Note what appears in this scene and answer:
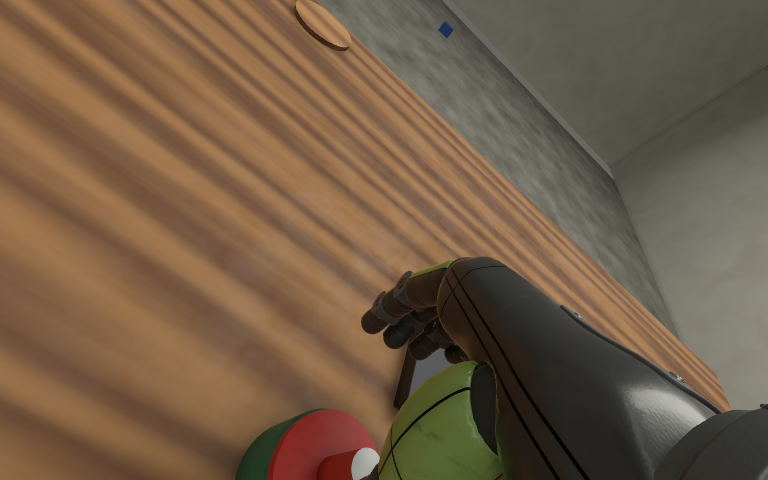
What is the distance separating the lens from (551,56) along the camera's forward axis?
575.3 centimetres

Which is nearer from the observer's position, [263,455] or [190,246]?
[263,455]

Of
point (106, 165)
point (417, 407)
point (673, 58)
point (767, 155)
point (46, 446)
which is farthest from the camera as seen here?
point (673, 58)

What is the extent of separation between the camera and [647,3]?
5060mm

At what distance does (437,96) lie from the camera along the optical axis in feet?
10.365

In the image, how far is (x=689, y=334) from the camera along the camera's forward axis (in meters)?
3.770

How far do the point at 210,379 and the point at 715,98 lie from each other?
25.441 ft

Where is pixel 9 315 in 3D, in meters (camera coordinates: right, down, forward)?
(-0.198, 0.040, 0.192)

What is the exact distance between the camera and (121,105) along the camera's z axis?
0.295m

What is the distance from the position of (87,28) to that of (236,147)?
152mm

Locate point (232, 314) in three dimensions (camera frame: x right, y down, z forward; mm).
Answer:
(-110, 54, 263)

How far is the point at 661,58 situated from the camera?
5.408 meters

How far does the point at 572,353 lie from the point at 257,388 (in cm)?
22.5

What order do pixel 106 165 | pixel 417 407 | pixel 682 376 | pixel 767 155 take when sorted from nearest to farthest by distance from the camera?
pixel 417 407
pixel 106 165
pixel 682 376
pixel 767 155

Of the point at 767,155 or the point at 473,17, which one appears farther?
the point at 473,17

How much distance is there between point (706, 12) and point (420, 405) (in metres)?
7.283

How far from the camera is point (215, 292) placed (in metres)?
0.264

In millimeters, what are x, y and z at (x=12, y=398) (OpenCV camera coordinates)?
(-182, 78, 178)

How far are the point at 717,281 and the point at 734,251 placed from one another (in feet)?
1.306

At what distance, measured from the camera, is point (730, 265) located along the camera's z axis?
3871mm

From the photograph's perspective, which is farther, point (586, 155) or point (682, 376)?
point (586, 155)

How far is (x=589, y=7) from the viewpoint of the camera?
5.251 m

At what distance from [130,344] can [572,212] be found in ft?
13.797
